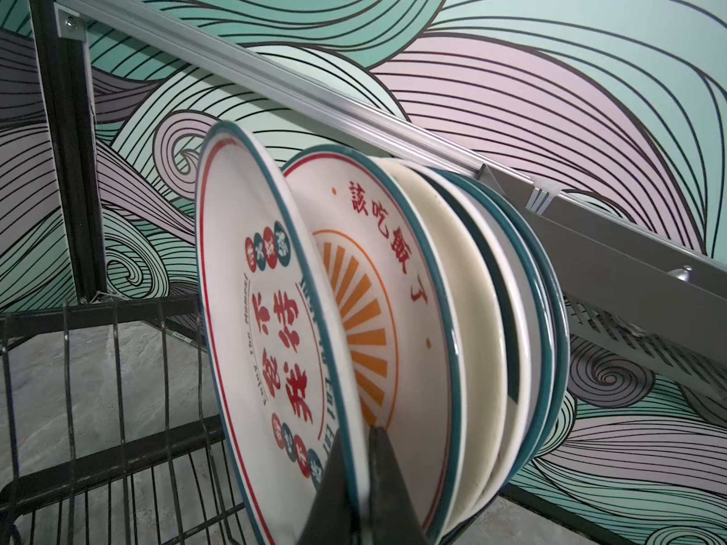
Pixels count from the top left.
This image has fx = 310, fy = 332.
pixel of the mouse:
Not in frame
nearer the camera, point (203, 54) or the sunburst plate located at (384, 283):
The sunburst plate located at (384, 283)
